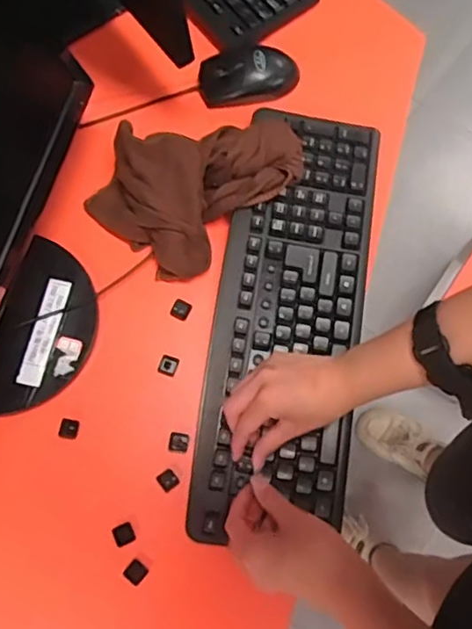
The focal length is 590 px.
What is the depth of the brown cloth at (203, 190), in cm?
57.3
